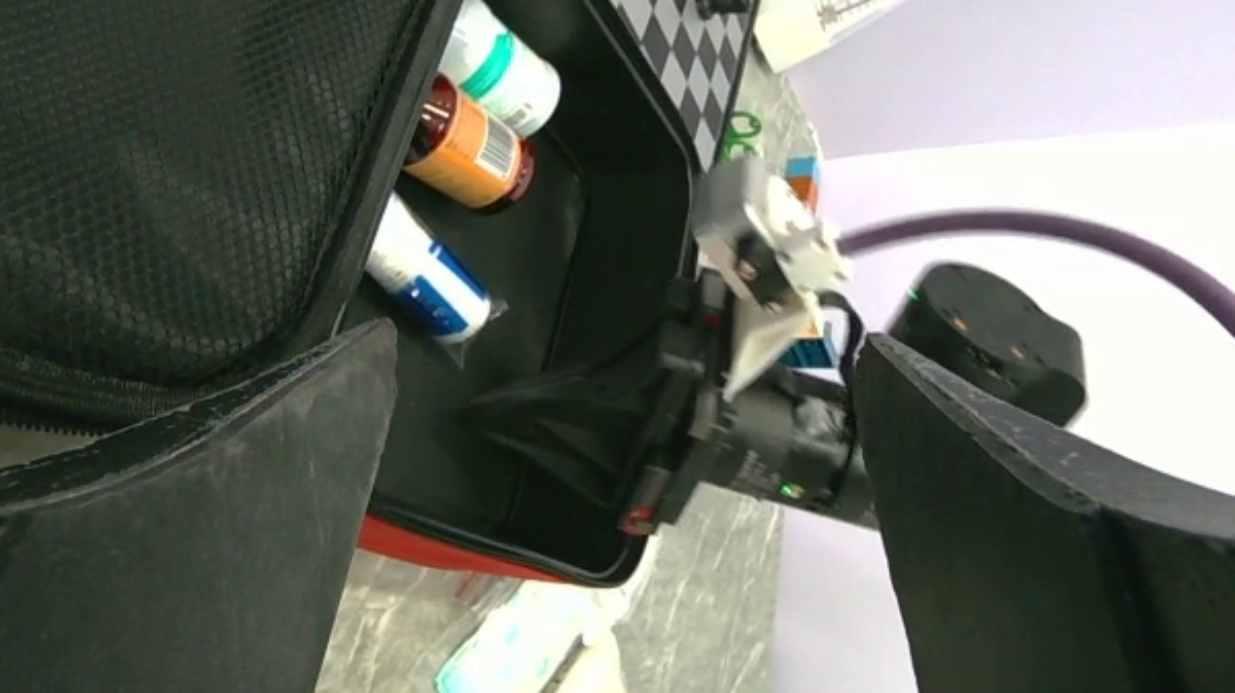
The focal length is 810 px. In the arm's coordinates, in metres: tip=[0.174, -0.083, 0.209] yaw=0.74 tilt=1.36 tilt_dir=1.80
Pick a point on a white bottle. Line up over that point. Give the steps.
White bottle: pixel (486, 60)
Spot straight below the gripper: (203, 346)
Gap right in the picture ≈ 0.150 m
Gap up in the picture ≈ 0.134 m
Picture right, in the arm's axes = (cos(yaw), sin(yaw)) = (cos(0.74), sin(0.74)) = (0.738, 0.674)
Picture up, in the arm's axes = (-sin(yaw), cos(yaw)) = (-0.674, 0.738)
Move = gap right * picture right + gap up * picture up = 0.150 * (0.738, 0.674) + 0.134 * (-0.674, 0.738) = (0.020, 0.200) m
New position = tip + move = (0.174, -0.083) + (0.020, 0.200) = (0.194, 0.117) m
Length of the move = sqrt(0.020^2 + 0.200^2) = 0.201 m
Lined up before moving (within 0.02 m)? 0.201 >= 0.02, so no
